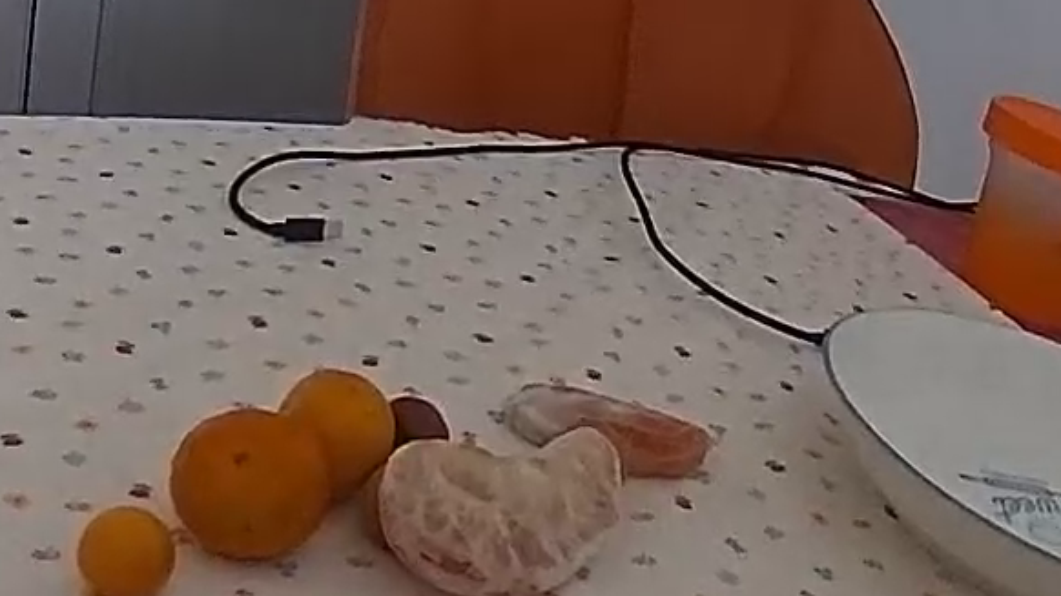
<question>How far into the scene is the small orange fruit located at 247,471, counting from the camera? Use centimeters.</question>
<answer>36.4</answer>
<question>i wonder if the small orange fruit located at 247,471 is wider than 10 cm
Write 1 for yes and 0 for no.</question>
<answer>0</answer>
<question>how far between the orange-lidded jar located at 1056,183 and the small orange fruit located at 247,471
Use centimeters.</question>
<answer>51.8</answer>
